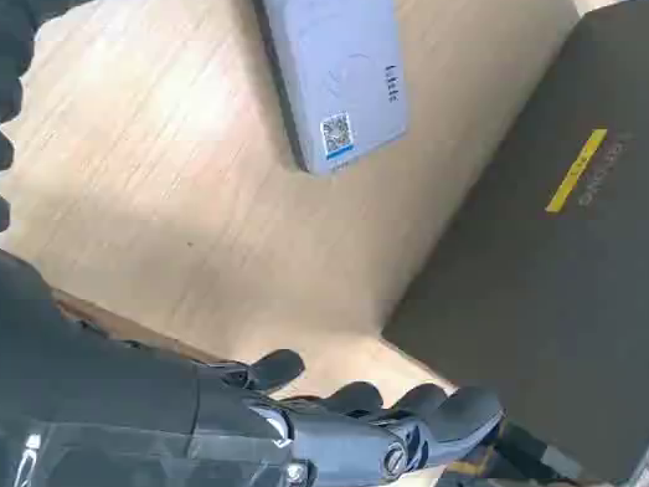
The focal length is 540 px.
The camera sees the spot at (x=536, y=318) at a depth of 33.5 cm.
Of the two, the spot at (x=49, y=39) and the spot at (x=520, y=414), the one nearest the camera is the spot at (x=49, y=39).
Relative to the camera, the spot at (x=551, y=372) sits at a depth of 30.3 cm.
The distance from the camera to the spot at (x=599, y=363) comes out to 28.0 cm.
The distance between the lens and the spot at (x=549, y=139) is 43.0 cm.
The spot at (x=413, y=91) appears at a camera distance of 39.3 cm.
